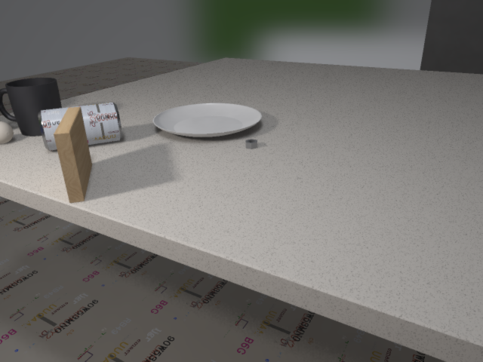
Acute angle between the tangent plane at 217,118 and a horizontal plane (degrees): 1°
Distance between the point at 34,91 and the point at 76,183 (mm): 314 mm
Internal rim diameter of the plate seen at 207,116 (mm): 201 mm
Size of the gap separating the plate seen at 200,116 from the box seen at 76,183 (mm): 140 mm
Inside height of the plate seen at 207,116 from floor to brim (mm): 18 mm
